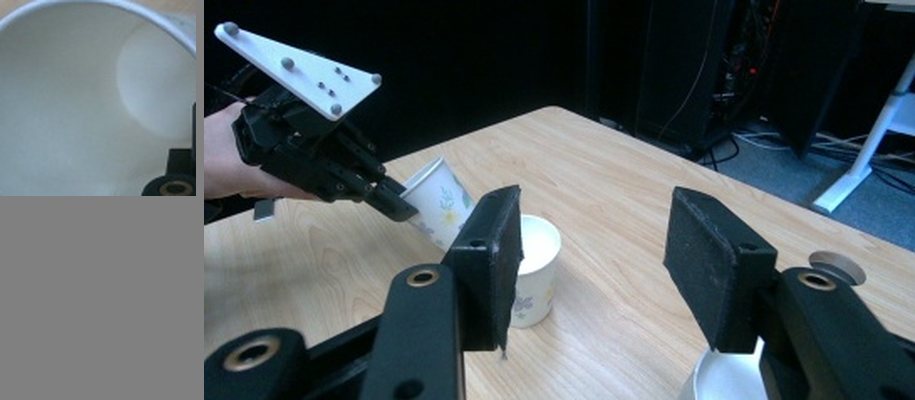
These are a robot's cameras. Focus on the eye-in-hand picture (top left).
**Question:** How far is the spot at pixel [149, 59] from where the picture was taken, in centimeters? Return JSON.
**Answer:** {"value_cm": 16.1}

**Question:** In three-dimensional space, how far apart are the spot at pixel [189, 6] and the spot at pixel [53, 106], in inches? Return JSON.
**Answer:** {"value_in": 4.1}

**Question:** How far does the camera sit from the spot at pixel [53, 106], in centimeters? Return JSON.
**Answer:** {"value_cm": 14.8}

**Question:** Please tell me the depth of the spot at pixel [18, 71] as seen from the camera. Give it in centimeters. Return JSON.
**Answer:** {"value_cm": 12.7}

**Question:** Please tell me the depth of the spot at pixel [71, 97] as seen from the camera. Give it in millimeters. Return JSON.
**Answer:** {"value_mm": 154}

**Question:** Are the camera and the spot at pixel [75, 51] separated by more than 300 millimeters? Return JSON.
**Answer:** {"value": false}

